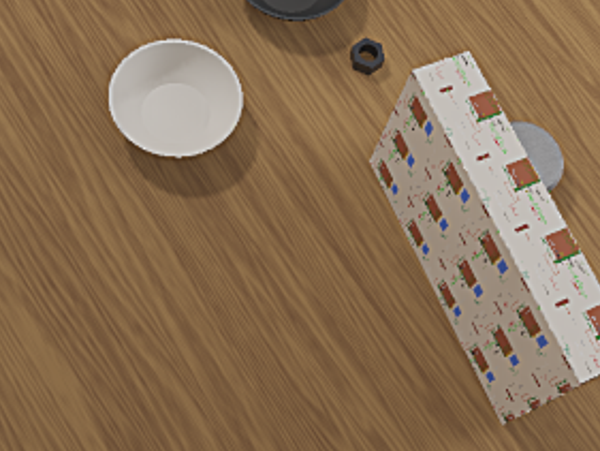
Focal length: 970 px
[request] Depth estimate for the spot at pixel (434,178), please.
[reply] 33.1 inches.
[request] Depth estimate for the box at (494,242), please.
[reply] 30.5 inches.
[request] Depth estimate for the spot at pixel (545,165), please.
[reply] 37.9 inches.
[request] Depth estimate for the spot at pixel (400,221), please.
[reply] 37.6 inches.
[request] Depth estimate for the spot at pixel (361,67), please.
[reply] 39.5 inches.
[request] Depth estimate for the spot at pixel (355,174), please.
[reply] 38.2 inches.
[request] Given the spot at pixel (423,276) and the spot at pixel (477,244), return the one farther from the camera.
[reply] The spot at pixel (423,276).
